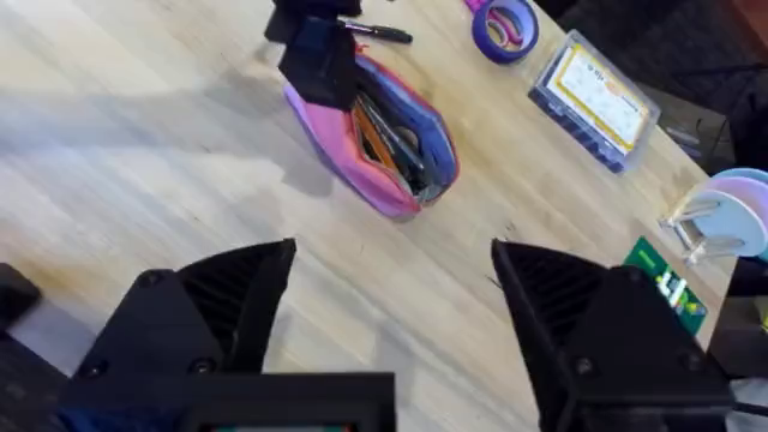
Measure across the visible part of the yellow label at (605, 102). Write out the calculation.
Physical span ~ 16.1 cm
Opposite edges: (560, 63), (638, 131)
Span in pixels = sqrt((638 - 560)**2 + (131 - 63)**2) = 103 px
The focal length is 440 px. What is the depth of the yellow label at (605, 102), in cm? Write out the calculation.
Depth = focal length * physical span / span in pixels = 440 * 16.1 / 103 = 68.8 cm
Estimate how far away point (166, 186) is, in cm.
45.5
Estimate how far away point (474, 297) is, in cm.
54.9
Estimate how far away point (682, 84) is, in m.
2.125
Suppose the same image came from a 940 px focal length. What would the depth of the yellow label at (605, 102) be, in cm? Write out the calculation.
Depth = focal length * physical span / span in pixels = 940 * 16.1 / 103 = 146.9 cm
